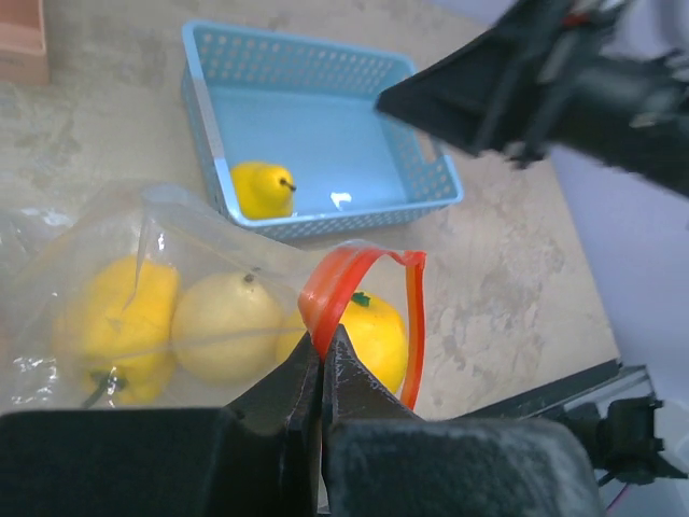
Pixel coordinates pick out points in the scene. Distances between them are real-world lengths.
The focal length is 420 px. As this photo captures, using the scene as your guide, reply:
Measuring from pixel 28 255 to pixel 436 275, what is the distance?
440 millimetres

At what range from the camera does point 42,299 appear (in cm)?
33.0

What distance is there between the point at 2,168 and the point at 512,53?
1.293 feet

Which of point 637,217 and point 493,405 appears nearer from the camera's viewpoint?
point 493,405

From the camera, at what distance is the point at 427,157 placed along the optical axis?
1.867ft

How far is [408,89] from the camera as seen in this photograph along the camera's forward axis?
0.253 m

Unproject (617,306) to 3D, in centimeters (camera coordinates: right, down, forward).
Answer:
(50.4, 8.3, 78.2)

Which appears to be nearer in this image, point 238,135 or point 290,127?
point 238,135

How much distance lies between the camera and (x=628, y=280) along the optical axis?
2.503 feet

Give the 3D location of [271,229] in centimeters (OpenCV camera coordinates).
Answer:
(-7.0, -2.9, 37.5)

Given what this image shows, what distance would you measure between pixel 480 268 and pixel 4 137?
56.3 cm

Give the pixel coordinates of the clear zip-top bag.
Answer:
(163, 231)

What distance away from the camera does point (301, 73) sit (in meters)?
0.494

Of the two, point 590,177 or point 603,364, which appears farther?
point 590,177

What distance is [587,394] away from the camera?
0.653 metres

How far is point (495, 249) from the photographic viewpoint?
647 millimetres

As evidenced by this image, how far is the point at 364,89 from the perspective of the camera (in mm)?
575

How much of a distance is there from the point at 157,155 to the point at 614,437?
1.960ft
